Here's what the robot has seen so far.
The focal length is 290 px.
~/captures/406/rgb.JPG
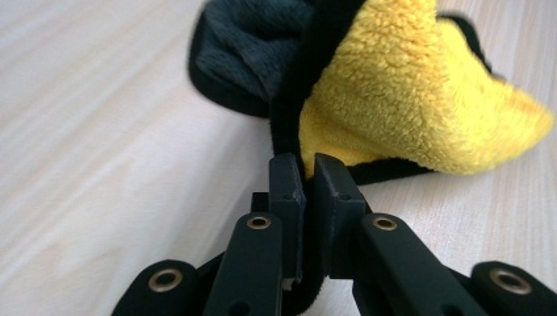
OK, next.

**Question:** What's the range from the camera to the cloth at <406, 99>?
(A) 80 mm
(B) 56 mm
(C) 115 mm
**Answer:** (A)

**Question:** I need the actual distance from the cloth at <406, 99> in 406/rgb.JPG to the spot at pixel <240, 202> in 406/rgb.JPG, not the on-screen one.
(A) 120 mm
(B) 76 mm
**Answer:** (B)

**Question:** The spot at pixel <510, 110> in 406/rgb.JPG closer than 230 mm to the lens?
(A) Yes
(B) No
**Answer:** (A)

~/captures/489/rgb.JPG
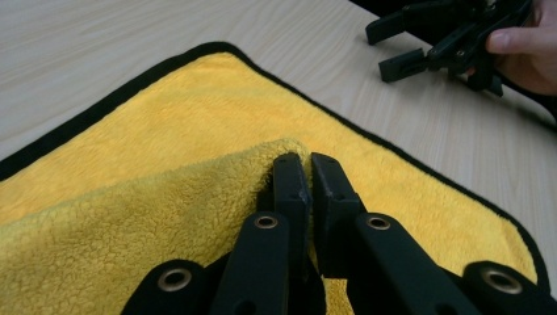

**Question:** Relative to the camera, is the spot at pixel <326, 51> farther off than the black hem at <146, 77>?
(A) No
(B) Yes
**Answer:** (B)

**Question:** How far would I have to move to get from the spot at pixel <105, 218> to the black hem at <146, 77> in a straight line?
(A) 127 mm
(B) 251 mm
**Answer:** (A)

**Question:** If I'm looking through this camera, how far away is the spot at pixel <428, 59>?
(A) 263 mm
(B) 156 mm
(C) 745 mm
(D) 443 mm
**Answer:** (A)

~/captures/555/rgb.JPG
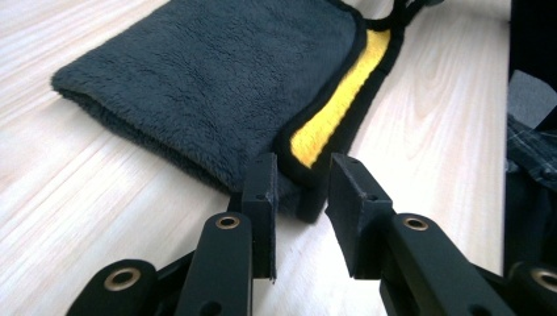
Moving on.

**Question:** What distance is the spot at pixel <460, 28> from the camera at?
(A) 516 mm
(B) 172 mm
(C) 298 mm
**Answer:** (C)

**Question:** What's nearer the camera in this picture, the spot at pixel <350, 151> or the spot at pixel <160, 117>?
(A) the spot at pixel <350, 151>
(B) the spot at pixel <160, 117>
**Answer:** (B)

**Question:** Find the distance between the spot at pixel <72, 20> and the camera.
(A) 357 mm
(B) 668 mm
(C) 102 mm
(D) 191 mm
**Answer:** (D)

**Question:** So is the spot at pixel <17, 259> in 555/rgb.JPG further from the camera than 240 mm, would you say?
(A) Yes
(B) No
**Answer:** (B)

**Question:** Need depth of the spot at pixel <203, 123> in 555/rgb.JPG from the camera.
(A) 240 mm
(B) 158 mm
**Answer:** (B)

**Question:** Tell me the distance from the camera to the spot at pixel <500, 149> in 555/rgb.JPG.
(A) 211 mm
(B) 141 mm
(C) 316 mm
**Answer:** (A)

